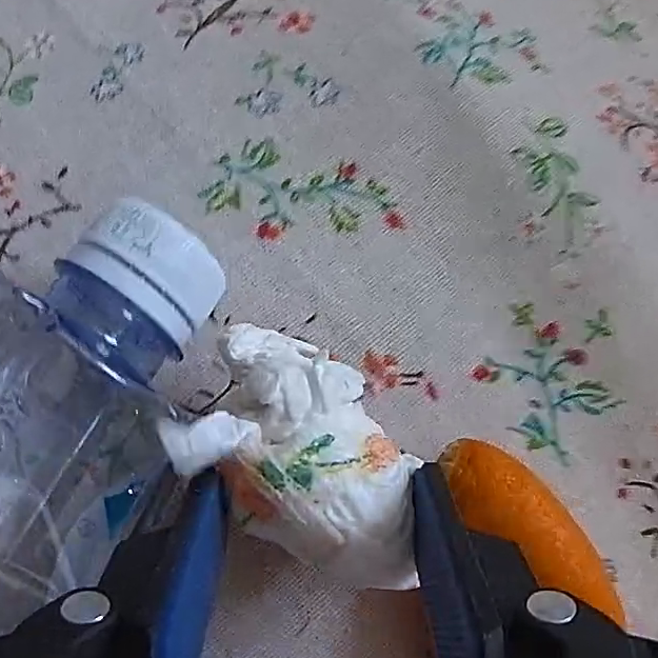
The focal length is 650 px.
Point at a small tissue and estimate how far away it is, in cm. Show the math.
Pixel: (317, 478)
Opposite edges: (264, 538), (359, 402)
Apparent size = sqrt((359 - 264)**2 + (538 - 402)**2) = 166 px
Physical size ~ 3.1 cm
Distance from the camera = focal length * physical size / apparent size = 650 * 3.1 / 166 = 12.1 cm
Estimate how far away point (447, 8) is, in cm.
20.0
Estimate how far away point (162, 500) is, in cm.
13.9
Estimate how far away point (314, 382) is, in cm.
12.0
